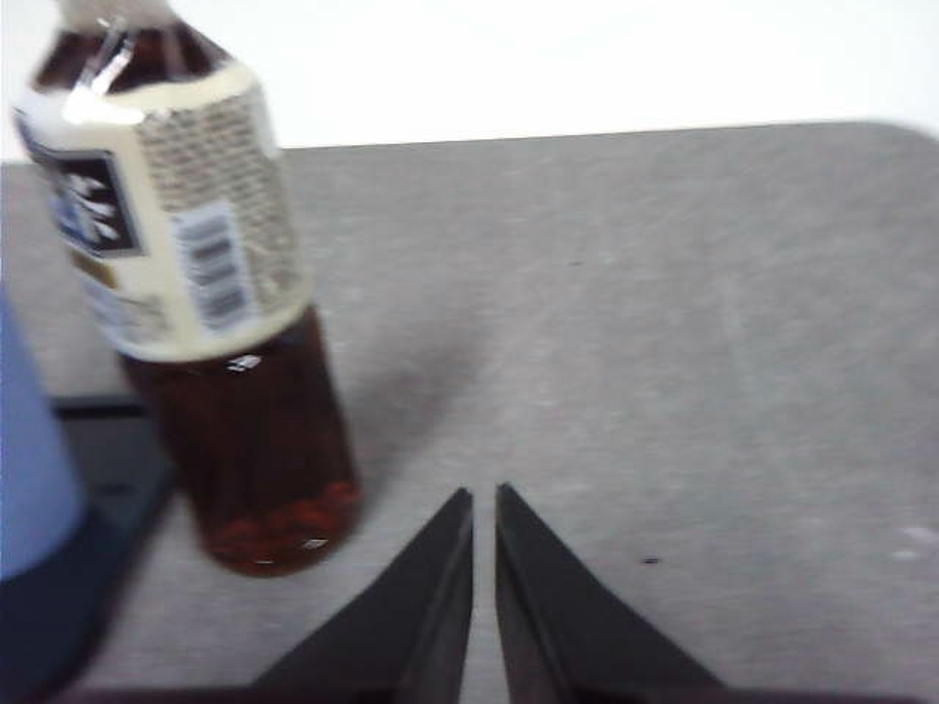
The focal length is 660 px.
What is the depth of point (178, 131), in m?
0.17
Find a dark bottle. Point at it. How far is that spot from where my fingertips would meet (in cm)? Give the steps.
Where the fingertips would meet: pixel (486, 508), depth ~ 12.3 cm
Dark bottle: pixel (198, 277), depth ~ 18.7 cm
Forward = object depth - fingertip depth = 18.7 - 12.3 = 6.4 cm
Right of the fingertips ~ -8.0 cm
Down from the fingertips ~ -5.0 cm
Total distance = sqrt(forward**2 + right**2 + down**2) = sqrt(6.4**2 + (-8.0)**2 + (-5.0)**2) = 11.4 cm
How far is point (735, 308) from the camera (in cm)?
39.2
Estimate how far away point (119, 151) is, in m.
0.17
